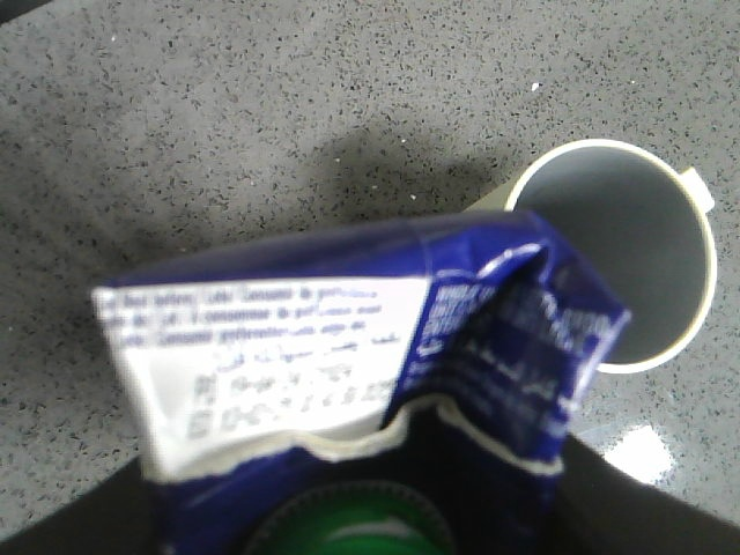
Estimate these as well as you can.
the surface at <132, 131> camera distance = 27.7 cm
sensor-to-surface at <590, 534> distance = 6.1 cm
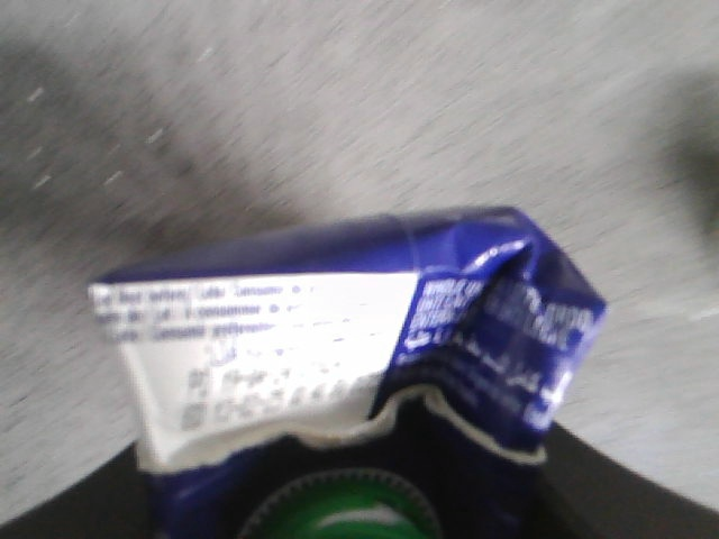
the surface at <171, 451> camera distance = 6.5 cm
sensor-to-surface at <266, 188> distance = 28.8 cm
